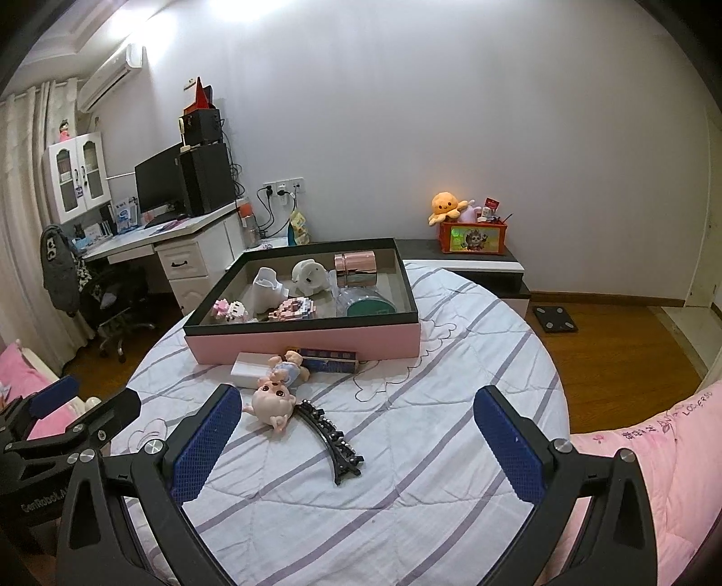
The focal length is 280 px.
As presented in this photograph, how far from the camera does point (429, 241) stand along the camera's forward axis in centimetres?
144.4

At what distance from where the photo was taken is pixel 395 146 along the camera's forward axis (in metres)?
1.24

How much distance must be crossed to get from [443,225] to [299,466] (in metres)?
1.25

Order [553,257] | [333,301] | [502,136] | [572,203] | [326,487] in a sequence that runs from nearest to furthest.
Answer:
1. [326,487]
2. [333,301]
3. [502,136]
4. [572,203]
5. [553,257]

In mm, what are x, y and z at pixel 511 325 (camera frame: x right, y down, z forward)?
(207, 20, 328)

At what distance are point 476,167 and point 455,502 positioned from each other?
4.922ft

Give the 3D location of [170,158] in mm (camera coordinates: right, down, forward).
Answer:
(-1125, -919, 1225)

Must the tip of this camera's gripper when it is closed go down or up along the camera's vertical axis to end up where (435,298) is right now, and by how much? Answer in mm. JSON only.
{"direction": "up", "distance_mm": 53}

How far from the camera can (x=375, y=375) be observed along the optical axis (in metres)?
0.29

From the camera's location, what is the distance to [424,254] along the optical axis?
1311mm

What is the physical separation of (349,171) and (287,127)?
0.43 m

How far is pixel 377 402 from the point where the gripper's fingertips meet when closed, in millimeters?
139

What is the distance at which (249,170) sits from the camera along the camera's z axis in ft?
4.59

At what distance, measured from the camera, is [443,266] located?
3.866 ft

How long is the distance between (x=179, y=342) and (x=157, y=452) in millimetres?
367

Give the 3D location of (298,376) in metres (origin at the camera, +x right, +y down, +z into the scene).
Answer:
(-0.061, 0.071, 0.288)

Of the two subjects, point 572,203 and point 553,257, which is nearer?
point 572,203

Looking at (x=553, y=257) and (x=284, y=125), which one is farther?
(x=553, y=257)

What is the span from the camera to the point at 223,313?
35.4 centimetres

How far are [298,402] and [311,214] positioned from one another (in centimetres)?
141.4

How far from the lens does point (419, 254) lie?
131.5 centimetres

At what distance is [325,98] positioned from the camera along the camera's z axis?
1.13 meters

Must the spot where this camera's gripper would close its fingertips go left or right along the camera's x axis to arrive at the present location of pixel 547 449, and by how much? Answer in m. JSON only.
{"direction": "right", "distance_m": 0.056}

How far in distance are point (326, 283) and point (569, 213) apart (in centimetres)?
164.1

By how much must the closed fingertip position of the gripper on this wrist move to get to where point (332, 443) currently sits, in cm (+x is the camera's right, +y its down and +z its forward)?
(-2.0, 7.6, 8.5)

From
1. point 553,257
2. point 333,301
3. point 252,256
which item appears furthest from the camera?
point 553,257

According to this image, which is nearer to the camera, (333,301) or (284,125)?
(333,301)
